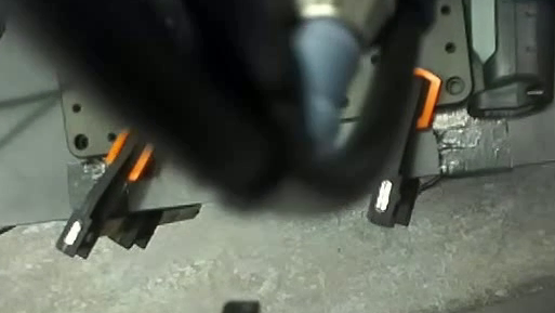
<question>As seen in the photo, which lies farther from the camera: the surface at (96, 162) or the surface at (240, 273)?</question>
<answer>the surface at (240, 273)</answer>
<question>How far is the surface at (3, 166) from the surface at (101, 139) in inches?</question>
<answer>3.5 in</answer>
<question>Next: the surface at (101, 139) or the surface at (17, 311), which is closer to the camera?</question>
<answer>the surface at (101, 139)</answer>
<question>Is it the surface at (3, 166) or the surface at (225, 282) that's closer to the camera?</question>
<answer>the surface at (3, 166)</answer>
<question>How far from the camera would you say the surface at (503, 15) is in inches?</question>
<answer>19.9 in</answer>
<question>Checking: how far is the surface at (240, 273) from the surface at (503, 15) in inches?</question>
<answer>39.0 in</answer>
